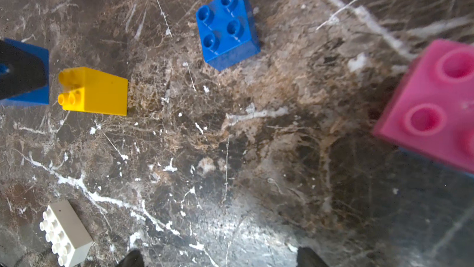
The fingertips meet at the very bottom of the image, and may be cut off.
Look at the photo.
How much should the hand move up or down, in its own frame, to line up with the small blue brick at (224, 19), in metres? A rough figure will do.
The up/down move of the end effector in its own frame that lines it up with the small blue brick at (224, 19) is 0.10 metres up.
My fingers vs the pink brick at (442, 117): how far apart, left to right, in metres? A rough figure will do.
Laterally, the pink brick at (442, 117) lies away from the gripper tips by 0.07 metres right.
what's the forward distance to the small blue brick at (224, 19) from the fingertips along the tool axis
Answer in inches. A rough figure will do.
Along the gripper's pointing direction, the small blue brick at (224, 19) lies ahead of the fingertips by 3 inches.
